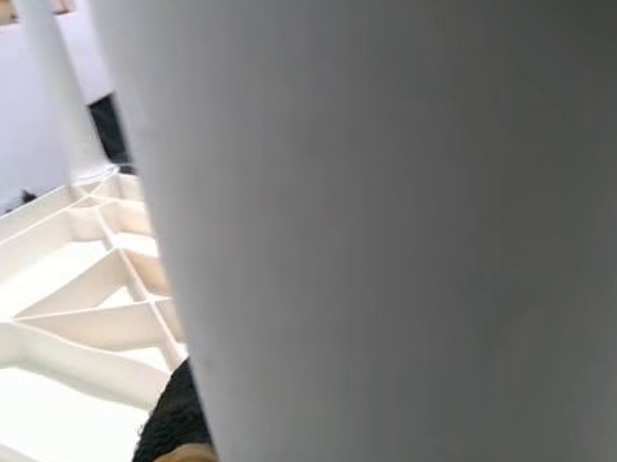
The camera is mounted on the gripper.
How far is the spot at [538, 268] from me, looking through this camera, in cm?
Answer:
4.8 cm
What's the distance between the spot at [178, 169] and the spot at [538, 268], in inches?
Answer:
1.4 in
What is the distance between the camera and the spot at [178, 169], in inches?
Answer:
2.2 in
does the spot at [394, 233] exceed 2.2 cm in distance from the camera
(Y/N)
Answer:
Y
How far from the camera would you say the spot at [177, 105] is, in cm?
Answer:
5.2 cm
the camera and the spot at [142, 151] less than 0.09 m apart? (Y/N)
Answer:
Y
